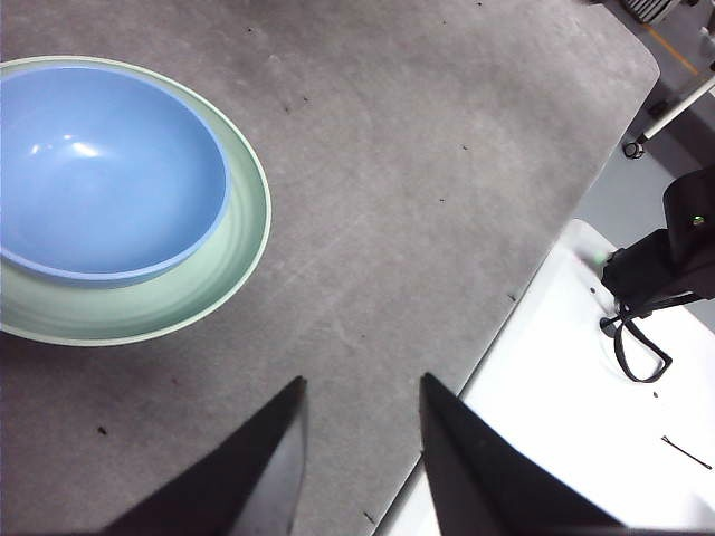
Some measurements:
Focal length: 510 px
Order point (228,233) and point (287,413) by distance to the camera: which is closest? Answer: Point (287,413), I think.
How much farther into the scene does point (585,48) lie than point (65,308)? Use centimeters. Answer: About 46.8 cm further away.
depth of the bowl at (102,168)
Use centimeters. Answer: It's roughly 30.3 cm from the lens.
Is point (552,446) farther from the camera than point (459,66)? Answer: no
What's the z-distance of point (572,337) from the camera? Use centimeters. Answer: 44.7 cm from the camera.
